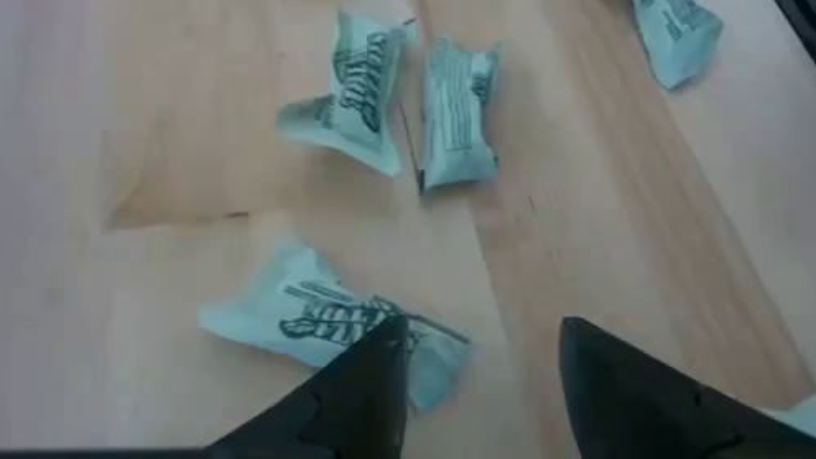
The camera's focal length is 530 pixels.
### side-to-side offset of the pale green Stevia packet located at column 459, row 69 from fingertips
I need it in m. Reply in plain English.
It comes to 0.004m left.

### The pale green Stevia packet located at column 459, row 69: does the gripper go up or down in its camera picture to point straight at it? Reply in plain English.
Up, in the camera frame.

### What is the depth value of the pale green Stevia packet located at column 459, row 69? I need it in m. Reply in plain English.
Depth: 0.148m.

